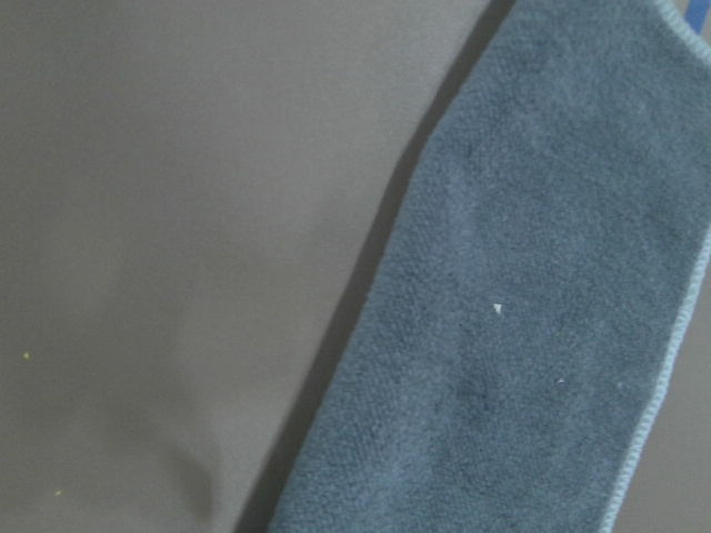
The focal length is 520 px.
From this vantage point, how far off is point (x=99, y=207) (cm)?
14.3
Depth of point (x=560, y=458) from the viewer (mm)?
186
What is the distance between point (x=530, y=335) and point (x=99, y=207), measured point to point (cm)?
14.4
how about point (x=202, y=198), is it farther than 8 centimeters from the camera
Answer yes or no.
Yes.
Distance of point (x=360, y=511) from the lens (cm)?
16.1
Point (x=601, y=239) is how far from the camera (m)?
0.190
